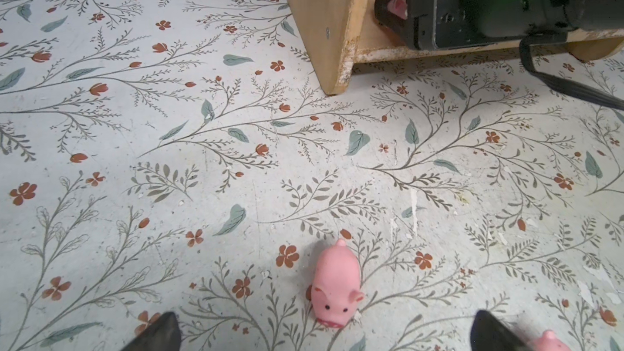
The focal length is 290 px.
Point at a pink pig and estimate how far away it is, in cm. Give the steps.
Position in the image: (337, 295)
Endpoints: (312, 288), (360, 280)
Size in pixels = sqrt((360 - 312)^2 + (288 - 280)^2) = 49 px
Physical size ≈ 3.1 cm
Distance = focal length * physical size / size in pixels = 290 * 3.1 / 49 = 18.3 cm
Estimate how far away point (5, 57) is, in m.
0.282
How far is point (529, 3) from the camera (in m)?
0.153
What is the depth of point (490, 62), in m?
0.388
